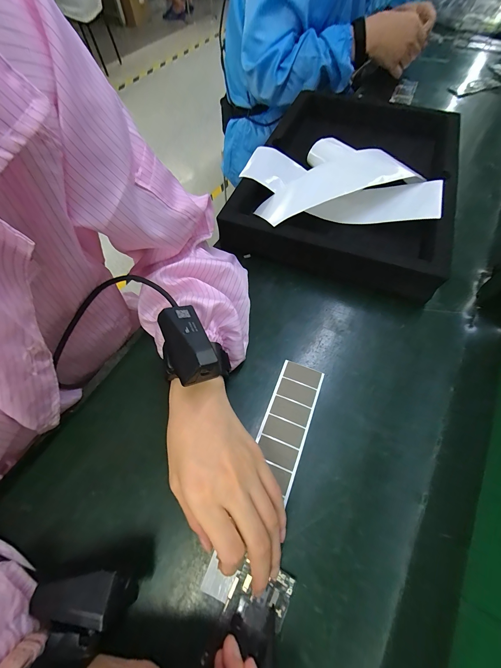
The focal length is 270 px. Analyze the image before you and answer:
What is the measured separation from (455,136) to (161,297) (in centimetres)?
52.4

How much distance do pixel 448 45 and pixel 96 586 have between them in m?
1.252

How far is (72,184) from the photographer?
0.180 metres

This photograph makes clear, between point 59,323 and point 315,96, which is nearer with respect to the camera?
point 59,323

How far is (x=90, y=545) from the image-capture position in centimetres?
23.4

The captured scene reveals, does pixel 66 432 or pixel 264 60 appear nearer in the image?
pixel 66 432

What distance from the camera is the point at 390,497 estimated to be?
0.244 m

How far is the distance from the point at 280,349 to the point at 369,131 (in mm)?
510

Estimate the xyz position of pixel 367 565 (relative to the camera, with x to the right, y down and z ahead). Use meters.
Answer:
(0.097, 0.193, 0.222)

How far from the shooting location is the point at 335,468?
0.844 feet

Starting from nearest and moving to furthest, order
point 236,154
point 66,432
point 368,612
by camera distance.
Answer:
point 368,612, point 66,432, point 236,154

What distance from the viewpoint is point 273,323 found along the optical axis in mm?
338

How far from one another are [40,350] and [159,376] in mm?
114

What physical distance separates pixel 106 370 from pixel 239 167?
0.808m

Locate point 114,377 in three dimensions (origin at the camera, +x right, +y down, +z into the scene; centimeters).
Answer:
(-15.3, 4.9, 30.1)

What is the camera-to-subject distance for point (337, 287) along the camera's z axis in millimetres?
363

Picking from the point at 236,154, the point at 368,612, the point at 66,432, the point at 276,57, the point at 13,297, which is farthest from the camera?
the point at 236,154

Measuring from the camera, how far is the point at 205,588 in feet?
0.713

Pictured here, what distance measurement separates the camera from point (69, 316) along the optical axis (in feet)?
0.813

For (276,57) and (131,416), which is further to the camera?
(276,57)

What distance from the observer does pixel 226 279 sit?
0.298 m

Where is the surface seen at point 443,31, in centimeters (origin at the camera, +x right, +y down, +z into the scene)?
(53.4, -83.5, 73.4)

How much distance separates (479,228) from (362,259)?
9.08 inches
